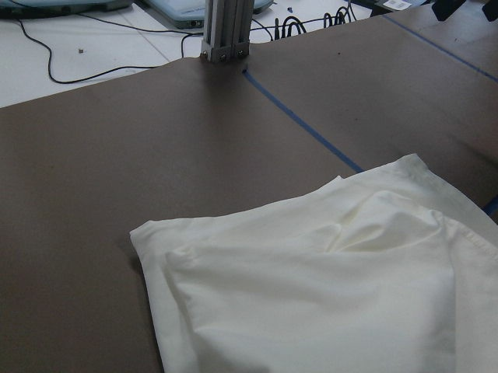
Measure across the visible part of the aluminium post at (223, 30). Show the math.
Actual size ~ 6.6 cm
Opposite edges: (203, 29), (249, 33)
Apparent size = sqrt((249 - 203)**2 + (33 - 29)**2) = 46 px
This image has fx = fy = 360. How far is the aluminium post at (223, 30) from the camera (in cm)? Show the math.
Distance from the camera = focal length * actual size / apparent size = 360 * 6.6 / 46 = 51.7 cm
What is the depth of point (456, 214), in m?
0.383
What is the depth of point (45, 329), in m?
0.254
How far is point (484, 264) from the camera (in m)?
0.343
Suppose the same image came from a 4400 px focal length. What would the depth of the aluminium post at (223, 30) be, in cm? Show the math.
Distance from the camera = focal length * actual size / apparent size = 4400 * 6.6 / 46 = 631.3 cm
